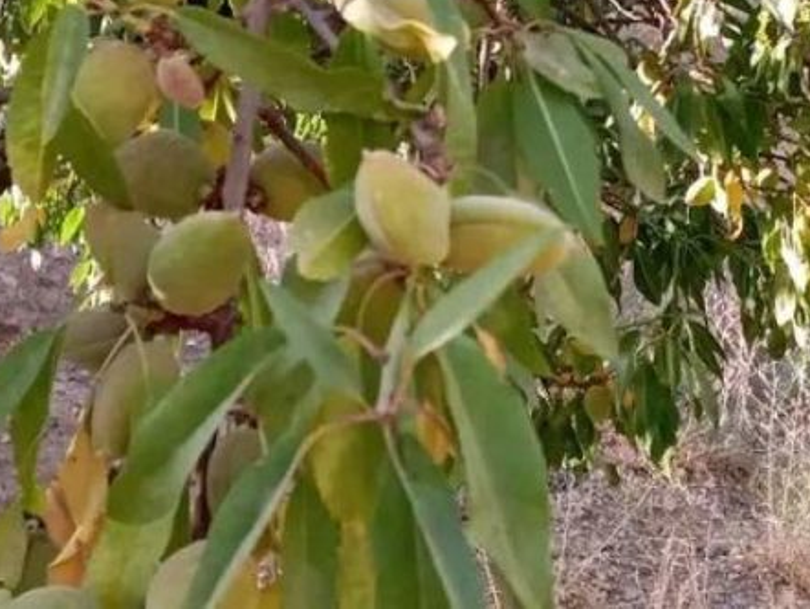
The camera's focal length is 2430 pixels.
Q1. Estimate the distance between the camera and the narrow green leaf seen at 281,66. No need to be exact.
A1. roughly 68 centimetres

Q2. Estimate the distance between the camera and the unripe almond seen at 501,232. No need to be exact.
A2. roughly 64 centimetres

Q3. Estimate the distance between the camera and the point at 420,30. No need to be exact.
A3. roughly 67 centimetres

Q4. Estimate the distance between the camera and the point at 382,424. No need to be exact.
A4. roughly 60 centimetres

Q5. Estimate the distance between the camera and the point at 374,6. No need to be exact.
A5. roughly 69 centimetres

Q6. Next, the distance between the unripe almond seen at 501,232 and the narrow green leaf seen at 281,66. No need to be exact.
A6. roughly 8 centimetres

